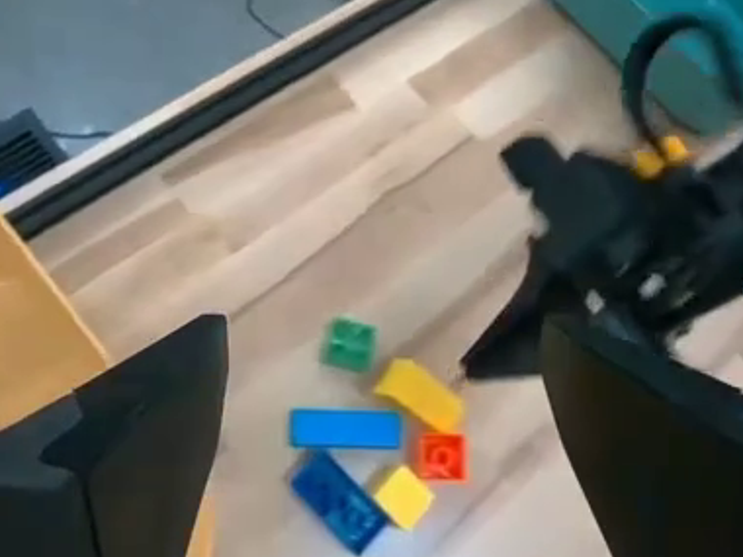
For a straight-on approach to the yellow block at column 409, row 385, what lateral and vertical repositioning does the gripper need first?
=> right: 4.5 centimetres; down: 20.3 centimetres
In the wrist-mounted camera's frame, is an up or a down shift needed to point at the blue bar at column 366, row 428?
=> down
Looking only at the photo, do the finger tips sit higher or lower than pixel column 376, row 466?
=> higher
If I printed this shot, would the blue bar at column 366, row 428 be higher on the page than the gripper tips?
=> no
